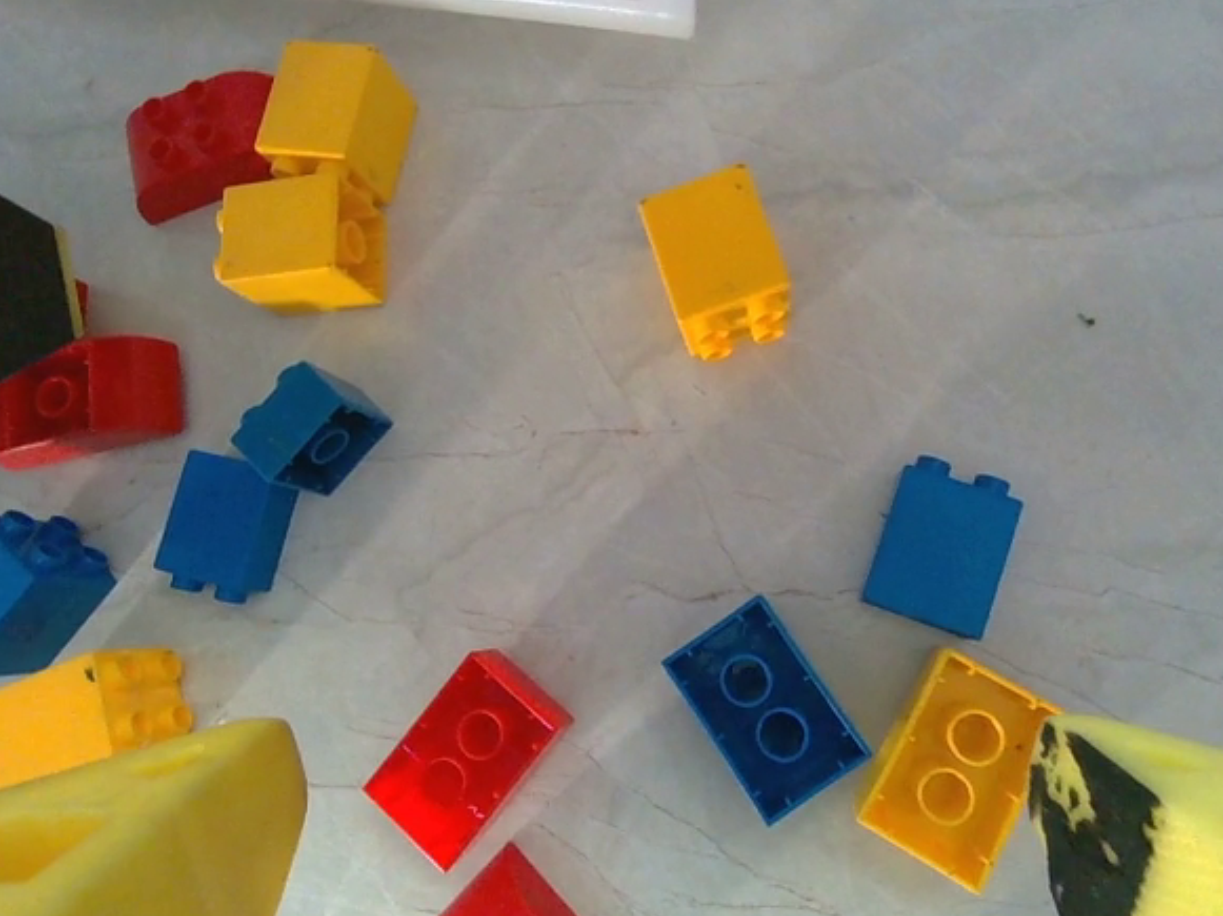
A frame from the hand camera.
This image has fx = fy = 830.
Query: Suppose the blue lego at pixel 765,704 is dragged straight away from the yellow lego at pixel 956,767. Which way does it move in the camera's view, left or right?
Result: left
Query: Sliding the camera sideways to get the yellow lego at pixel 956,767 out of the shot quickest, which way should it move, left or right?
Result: left
